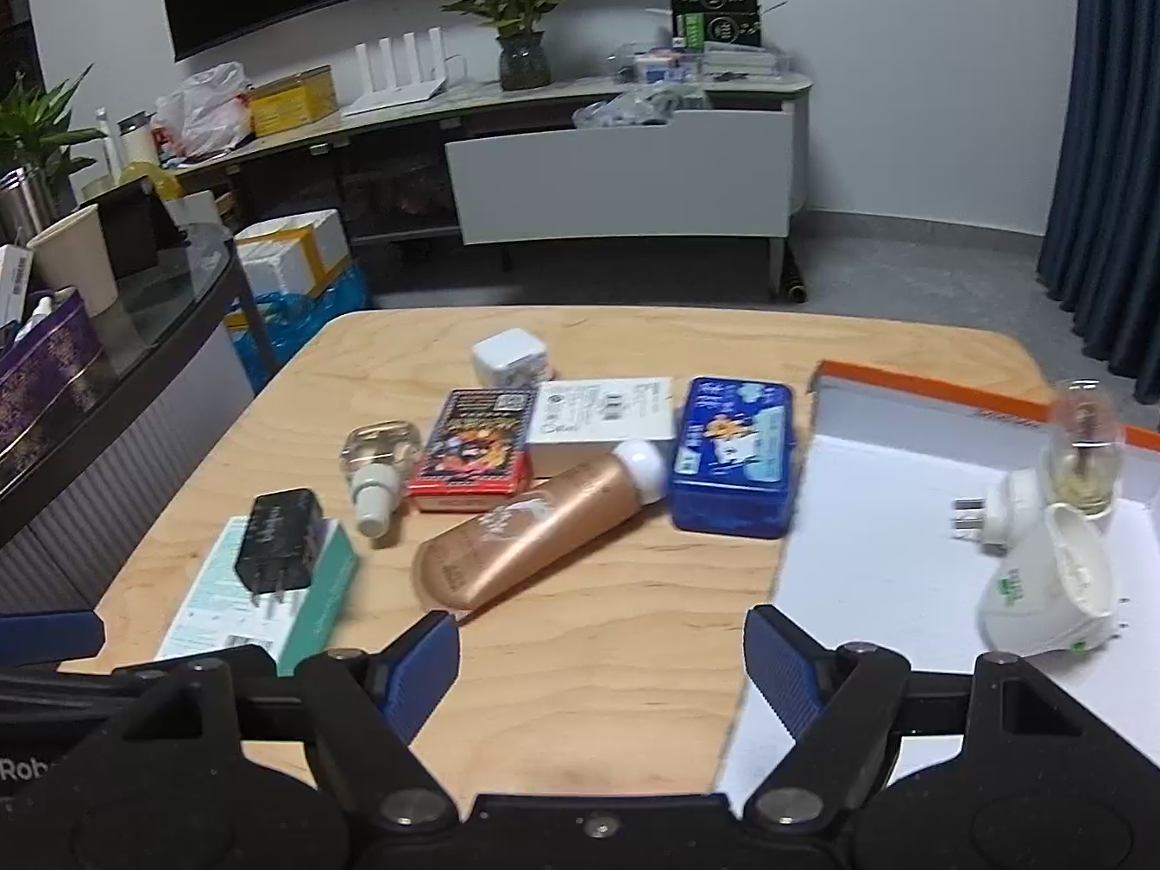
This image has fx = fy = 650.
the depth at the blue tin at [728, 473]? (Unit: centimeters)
That's 29 cm.

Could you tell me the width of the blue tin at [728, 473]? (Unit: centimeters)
Close to 6 cm.

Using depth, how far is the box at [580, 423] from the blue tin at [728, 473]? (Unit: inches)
3 in

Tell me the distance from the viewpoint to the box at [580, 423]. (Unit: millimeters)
The box at [580, 423] sits about 342 mm away.

